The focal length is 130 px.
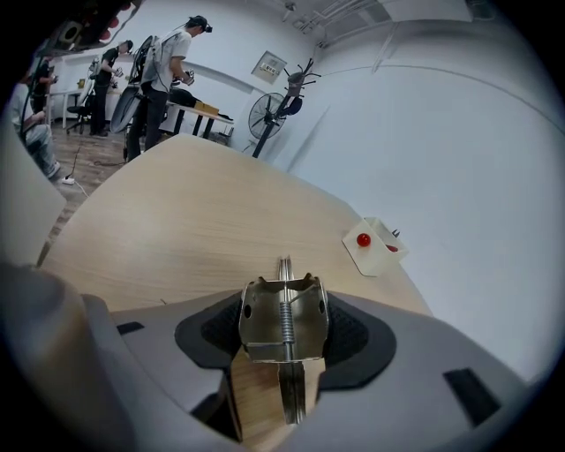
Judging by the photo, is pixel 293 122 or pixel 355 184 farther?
pixel 293 122

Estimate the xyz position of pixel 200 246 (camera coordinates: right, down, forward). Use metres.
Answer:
(-0.096, 0.026, 0.139)

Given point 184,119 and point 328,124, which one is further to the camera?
point 184,119

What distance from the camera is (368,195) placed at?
2.640 ft

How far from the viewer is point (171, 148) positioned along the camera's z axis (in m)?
0.253

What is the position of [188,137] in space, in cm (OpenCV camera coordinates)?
(-33.3, -30.5, 35.6)

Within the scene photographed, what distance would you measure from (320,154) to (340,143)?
252mm

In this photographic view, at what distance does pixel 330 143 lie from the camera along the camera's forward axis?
116.7 cm

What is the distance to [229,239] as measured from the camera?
17.0 cm

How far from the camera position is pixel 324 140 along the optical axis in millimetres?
1248

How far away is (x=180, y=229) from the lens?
0.138 meters

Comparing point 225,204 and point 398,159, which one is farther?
point 398,159

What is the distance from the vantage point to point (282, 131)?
7.080ft

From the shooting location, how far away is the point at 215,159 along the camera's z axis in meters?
0.331

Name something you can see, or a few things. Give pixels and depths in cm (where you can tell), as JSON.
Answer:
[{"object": "small metal clip", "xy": [284, 320]}, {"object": "white box", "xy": [374, 245], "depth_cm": 26.2}]

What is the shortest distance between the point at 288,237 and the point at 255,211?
3.11 inches

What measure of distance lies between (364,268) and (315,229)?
15.0 centimetres

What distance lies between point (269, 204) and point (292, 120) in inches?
95.00
